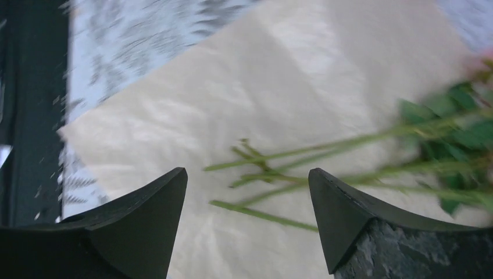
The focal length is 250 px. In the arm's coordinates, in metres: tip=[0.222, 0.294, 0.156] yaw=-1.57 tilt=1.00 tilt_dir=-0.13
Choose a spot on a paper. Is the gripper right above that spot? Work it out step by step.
Paper: pixel (295, 81)
Where the gripper would land: (223, 172)
Error right in the image ~ 0.090 m
Error up in the image ~ 0.116 m
Image right, in the arm's axes = (cos(yaw), sin(yaw)) = (cos(-1.57), sin(-1.57)) = (0.001, -1.000)
Image up, in the arm's axes = (-sin(yaw), cos(yaw)) = (1.000, 0.001)
Move = error right * image right + error up * image up = 0.090 * (0.001, -1.000) + 0.116 * (1.000, 0.001) = (0.116, -0.090) m
Goal = tip + move = (0.222, 0.294) + (0.116, -0.090) = (0.338, 0.204) m
Length of the move = sqrt(0.116**2 + (-0.090)**2) = 0.147 m
Lined up (within 0.02 m)? 0.147 >= 0.02, so no
